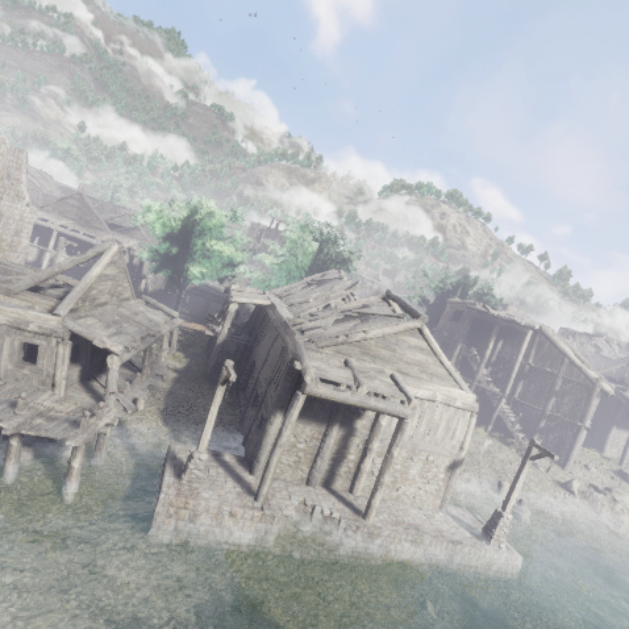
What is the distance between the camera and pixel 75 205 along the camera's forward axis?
4349cm

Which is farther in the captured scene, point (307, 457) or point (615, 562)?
point (615, 562)

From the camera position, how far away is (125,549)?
1290cm

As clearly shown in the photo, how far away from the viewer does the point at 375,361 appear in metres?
18.3

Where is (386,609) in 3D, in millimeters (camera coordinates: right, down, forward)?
(2452, 10137, 13679)

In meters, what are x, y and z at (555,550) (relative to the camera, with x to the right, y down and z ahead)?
(12.39, 12.19, 20.91)

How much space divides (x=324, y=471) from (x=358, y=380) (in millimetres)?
5138

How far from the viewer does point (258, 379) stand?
21794mm

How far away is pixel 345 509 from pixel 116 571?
8.84 meters

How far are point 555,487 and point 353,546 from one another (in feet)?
61.8

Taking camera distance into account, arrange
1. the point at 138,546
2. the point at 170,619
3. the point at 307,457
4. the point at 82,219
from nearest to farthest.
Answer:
the point at 170,619
the point at 138,546
the point at 307,457
the point at 82,219

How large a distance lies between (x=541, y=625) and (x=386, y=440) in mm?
8856

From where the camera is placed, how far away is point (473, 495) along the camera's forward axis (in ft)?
78.0

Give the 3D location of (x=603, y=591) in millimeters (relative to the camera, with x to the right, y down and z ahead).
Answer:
(13352, 12864, 18724)

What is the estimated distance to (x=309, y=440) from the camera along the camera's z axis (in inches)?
706

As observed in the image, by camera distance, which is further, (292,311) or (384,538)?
(292,311)

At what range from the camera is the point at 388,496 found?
63.7 feet

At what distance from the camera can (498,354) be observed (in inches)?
1352

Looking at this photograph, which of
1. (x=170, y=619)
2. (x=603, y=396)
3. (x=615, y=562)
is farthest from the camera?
(x=603, y=396)

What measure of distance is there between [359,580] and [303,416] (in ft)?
21.3

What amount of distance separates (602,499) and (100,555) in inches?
1178

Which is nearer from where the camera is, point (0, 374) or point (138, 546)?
point (138, 546)

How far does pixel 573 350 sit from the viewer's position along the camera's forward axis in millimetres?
35114
